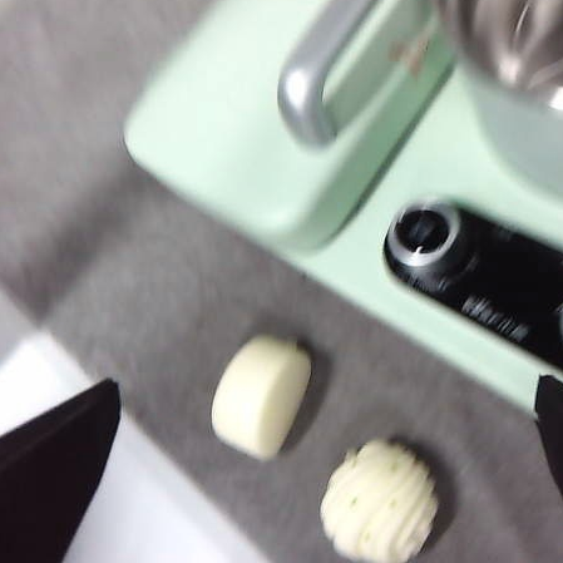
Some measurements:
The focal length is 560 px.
The smooth cream block at (260, 393): how far in front of the fingers, along the direction the hand points?
(A) 248 millimeters (B) 152 millimeters
B
Sideways adjustment for the smooth cream block at (260, 393)?
(A) 36 millimeters to the left (B) 36 millimeters to the right
A
